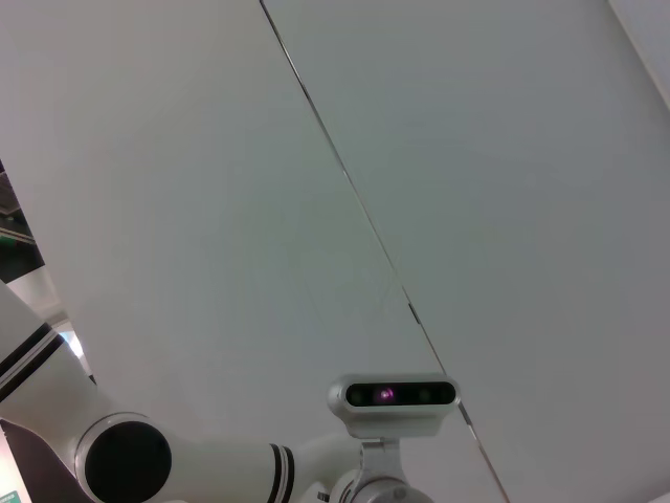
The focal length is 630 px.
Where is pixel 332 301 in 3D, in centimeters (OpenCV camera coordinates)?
(-1.1, 5.5, 72.2)

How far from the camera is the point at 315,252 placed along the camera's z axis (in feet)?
2.38

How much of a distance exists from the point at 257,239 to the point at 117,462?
357 millimetres

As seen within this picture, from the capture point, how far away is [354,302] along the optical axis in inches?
28.42

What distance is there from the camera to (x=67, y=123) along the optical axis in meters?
0.73

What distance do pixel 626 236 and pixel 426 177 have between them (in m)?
0.23

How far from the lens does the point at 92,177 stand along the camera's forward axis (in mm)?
728

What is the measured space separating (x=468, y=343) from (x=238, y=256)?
28.0cm

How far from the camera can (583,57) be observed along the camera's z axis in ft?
2.42

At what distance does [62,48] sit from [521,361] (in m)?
0.64

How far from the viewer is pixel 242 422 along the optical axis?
0.71m

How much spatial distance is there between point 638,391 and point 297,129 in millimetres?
482

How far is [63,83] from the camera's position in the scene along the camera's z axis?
733mm

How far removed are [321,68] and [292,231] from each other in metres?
0.19

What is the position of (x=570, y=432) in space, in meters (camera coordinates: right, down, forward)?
(0.254, 0.199, 0.712)

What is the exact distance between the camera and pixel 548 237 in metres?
0.72

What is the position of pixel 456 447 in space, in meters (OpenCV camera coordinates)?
(0.129, 0.219, 0.717)

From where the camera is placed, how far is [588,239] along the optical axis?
28.42 inches
